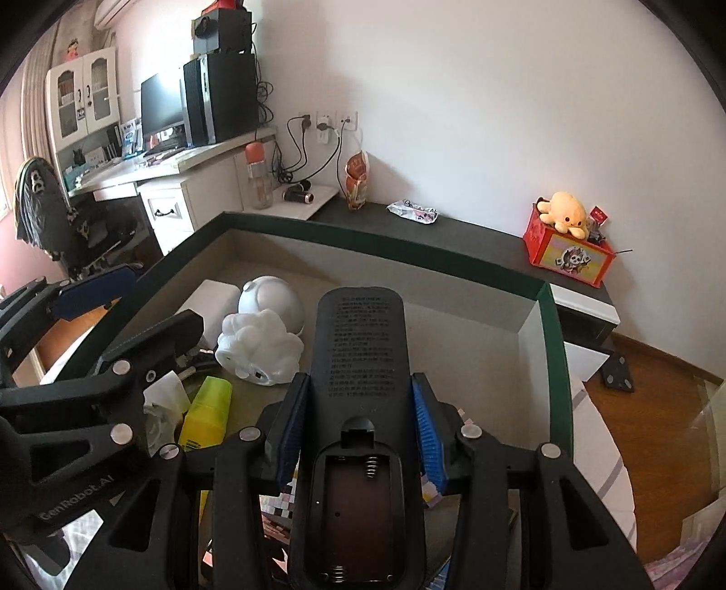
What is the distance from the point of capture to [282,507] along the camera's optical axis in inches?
3.82

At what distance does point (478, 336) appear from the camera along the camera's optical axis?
7.86 inches

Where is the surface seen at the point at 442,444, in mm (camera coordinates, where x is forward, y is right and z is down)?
(70, 24, 37)

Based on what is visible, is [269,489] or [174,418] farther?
[174,418]

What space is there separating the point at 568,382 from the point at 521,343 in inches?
3.25

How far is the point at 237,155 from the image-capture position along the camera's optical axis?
0.85m

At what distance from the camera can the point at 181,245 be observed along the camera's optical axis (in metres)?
0.19

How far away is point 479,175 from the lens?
2.918 ft

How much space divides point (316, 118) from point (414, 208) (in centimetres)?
54.9

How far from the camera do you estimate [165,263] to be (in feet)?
0.59

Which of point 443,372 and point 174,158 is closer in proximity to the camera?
point 443,372

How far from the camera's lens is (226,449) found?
0.215 feet

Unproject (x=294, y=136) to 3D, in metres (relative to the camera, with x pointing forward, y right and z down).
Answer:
(0.994, -0.267, -0.734)

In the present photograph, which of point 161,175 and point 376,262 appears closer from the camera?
point 376,262

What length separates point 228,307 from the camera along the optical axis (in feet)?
0.62

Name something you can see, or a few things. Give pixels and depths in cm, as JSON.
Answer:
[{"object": "black remote control", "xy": [363, 345], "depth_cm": 12.0}, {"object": "highlighter", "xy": [207, 413], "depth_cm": 13.2}]

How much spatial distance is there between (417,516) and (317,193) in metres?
1.15

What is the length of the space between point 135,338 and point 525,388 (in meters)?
0.21
